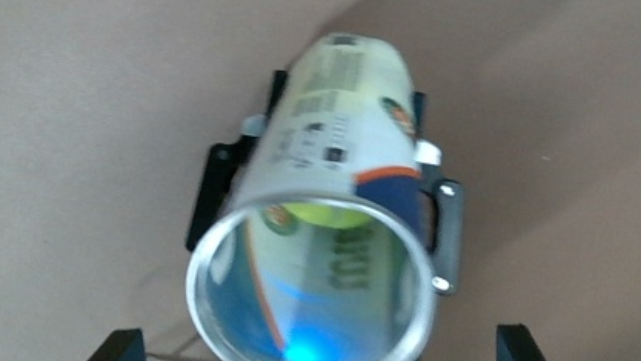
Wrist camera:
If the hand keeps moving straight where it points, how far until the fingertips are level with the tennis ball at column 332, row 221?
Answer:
Roughly 11 cm ahead of the tips.
